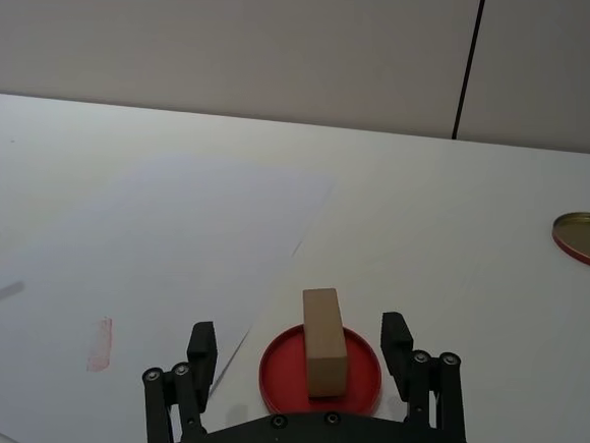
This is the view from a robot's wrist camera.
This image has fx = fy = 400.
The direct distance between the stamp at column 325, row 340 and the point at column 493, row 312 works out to 12.6 centimeters.
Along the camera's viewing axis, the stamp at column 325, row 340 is 19.4 centimeters out.
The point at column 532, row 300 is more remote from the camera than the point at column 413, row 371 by 11.2 centimeters.
